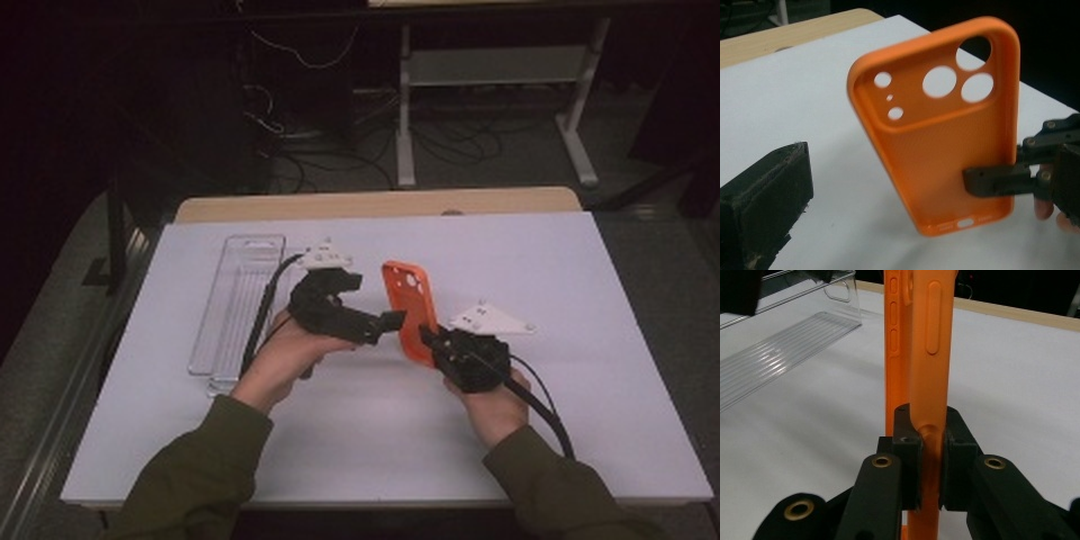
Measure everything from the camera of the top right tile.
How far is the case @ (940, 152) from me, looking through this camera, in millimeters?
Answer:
140 mm
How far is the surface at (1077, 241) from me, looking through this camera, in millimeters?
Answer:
237 mm
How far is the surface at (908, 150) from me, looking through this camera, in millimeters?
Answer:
136 mm
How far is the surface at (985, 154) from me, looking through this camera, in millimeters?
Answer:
145 mm
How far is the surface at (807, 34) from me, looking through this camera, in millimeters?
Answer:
437 mm
